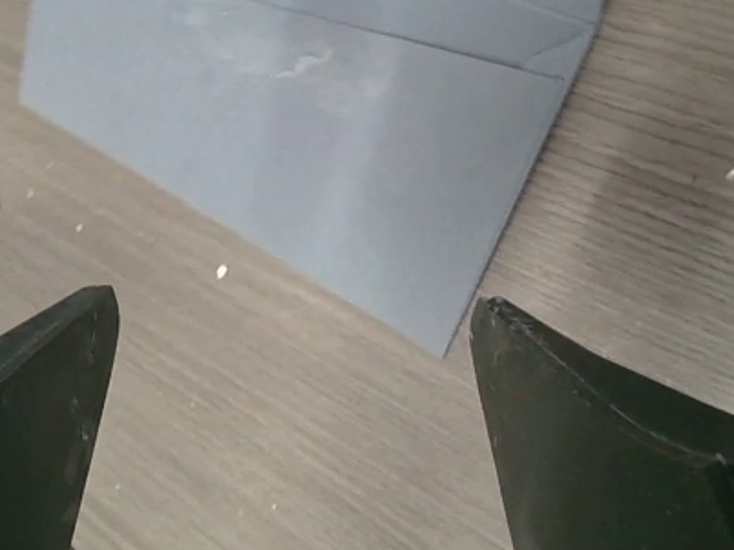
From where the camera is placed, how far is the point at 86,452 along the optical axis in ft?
0.437

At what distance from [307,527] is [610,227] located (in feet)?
0.539

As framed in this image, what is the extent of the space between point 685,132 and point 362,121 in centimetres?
9.3

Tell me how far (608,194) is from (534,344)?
0.098 meters

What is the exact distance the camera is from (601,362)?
10.9cm

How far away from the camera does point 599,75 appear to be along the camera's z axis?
19.3cm

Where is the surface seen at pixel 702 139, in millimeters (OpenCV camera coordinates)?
(85, -34, 186)

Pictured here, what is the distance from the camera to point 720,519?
0.221ft

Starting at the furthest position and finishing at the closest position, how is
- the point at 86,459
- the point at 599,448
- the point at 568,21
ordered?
the point at 568,21 → the point at 86,459 → the point at 599,448

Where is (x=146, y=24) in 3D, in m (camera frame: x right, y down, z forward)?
(-0.083, -0.095, 0.259)

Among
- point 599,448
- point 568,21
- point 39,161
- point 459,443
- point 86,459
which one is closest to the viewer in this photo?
point 599,448

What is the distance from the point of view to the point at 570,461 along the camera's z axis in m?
0.102

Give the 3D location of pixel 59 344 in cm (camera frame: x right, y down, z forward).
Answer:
(-5.2, 1.2, 11.7)

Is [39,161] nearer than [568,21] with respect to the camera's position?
No

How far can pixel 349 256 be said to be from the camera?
0.798ft

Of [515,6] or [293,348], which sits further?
[293,348]

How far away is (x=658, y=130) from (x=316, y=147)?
0.104 metres

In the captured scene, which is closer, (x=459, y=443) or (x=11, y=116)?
(x=459, y=443)

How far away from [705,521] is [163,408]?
267 mm

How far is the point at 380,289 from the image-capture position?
0.241 m

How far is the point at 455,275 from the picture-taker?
227mm

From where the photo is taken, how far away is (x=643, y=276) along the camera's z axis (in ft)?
0.661
